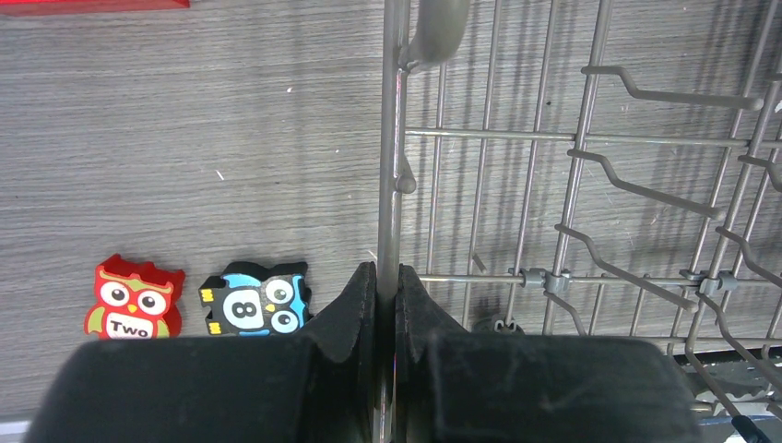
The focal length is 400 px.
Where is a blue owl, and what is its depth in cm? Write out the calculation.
Location: (254, 297)
Opposite edges: (201, 299), (307, 299)
Span in pixels = 307 - 201 = 106 px
Real span ≈ 6.9 cm
Distance from the camera = focal length × real span / span in pixels = 400 × 6.9 / 106 = 26.0 cm
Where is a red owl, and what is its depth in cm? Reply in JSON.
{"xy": [134, 313], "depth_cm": 25.9}
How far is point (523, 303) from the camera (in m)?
0.29
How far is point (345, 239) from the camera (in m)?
0.27
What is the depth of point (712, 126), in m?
0.26
